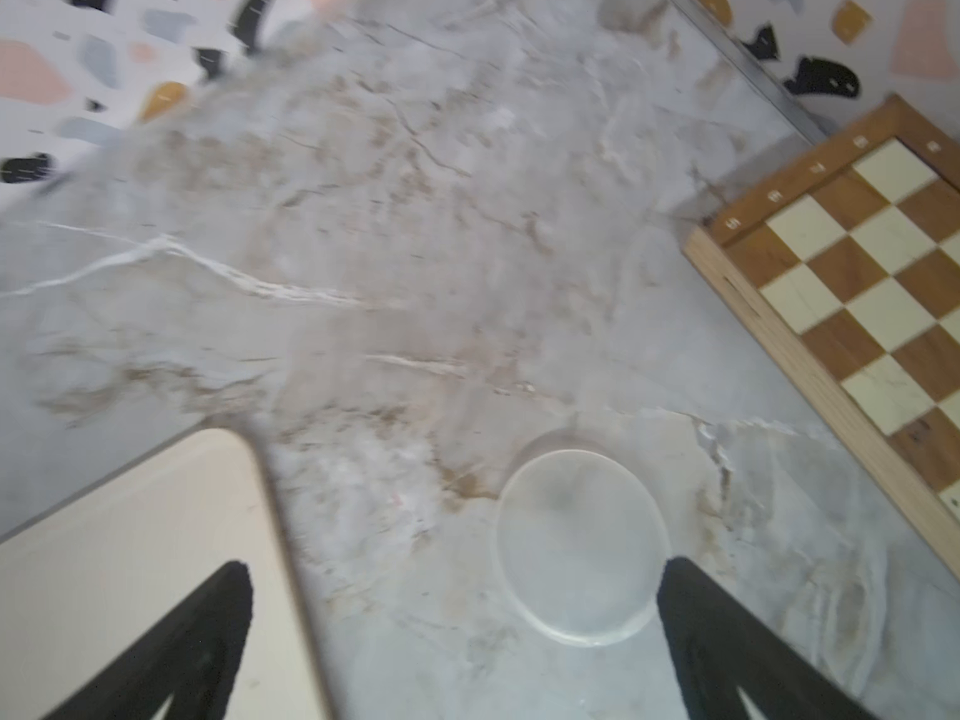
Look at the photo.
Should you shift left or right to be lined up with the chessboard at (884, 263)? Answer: right
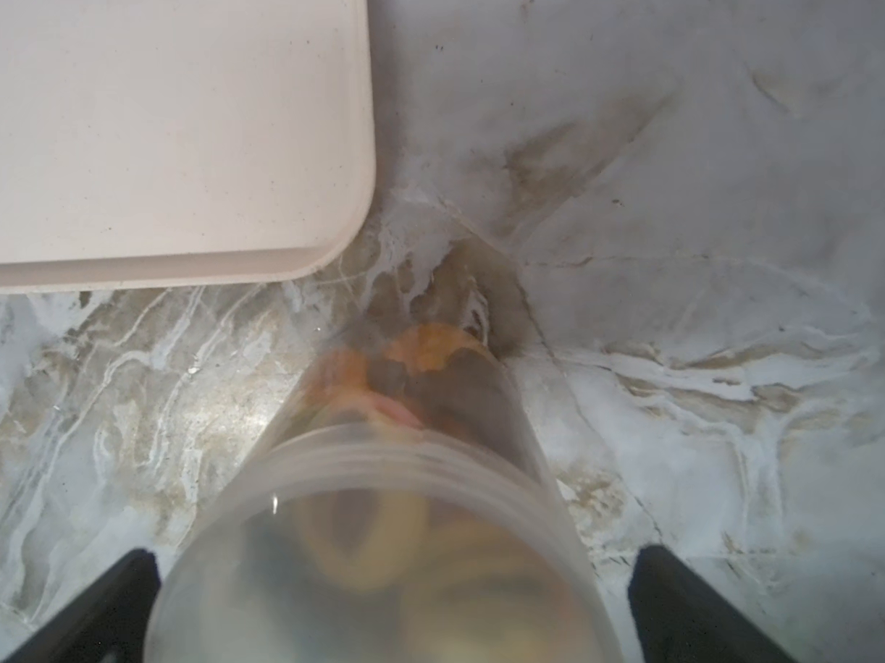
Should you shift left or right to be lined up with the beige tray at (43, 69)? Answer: left
